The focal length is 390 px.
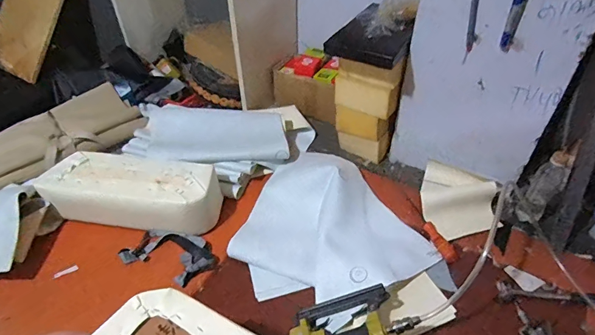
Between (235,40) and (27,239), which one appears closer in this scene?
(27,239)

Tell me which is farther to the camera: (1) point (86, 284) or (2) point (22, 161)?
(2) point (22, 161)

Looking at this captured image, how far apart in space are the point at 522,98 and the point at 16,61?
4.653 feet

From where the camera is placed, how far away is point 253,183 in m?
1.02

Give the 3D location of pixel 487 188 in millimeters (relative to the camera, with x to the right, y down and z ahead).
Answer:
(445, 49, 914)

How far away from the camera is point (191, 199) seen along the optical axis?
33.26 inches

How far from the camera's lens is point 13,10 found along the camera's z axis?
1.16m

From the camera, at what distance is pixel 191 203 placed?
0.84 metres

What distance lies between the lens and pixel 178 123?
3.570 ft

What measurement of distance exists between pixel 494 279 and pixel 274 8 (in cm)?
89.0

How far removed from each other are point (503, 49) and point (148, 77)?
1000mm

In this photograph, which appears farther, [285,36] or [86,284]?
[285,36]

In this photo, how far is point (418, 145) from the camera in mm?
1008

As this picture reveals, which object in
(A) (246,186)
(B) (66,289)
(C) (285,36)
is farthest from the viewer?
(C) (285,36)

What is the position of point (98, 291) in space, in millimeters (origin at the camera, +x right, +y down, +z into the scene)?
(-411, 256, 805)

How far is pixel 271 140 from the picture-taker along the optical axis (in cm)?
102.2

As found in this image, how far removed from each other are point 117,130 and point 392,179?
77.6cm

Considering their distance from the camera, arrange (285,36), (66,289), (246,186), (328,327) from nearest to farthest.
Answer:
1. (328,327)
2. (66,289)
3. (246,186)
4. (285,36)

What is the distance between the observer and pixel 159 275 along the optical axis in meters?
0.83

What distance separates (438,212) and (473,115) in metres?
0.24

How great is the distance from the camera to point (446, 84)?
879 mm

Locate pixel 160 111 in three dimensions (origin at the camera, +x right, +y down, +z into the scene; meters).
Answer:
(-0.398, -0.162, 1.133)

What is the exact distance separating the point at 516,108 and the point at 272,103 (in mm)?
686
